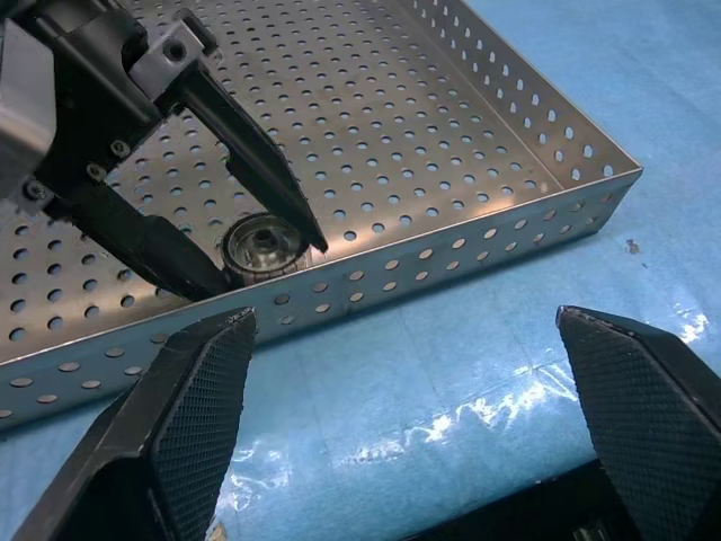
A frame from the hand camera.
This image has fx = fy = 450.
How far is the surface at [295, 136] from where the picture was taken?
26.6 centimetres.
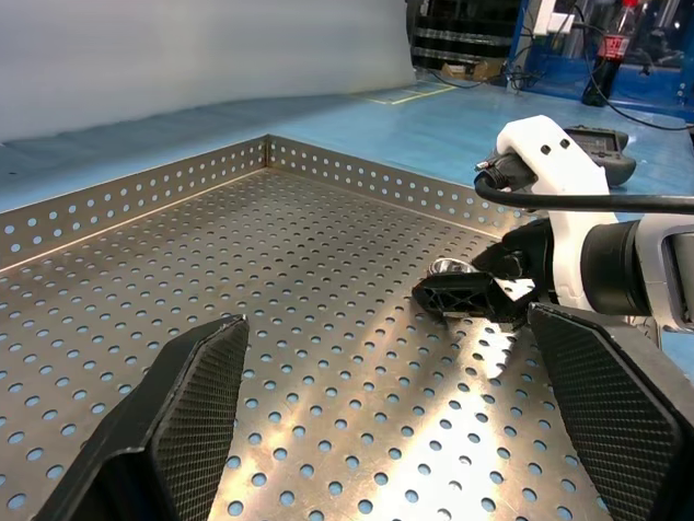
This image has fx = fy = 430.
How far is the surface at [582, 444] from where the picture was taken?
8.3 centimetres.
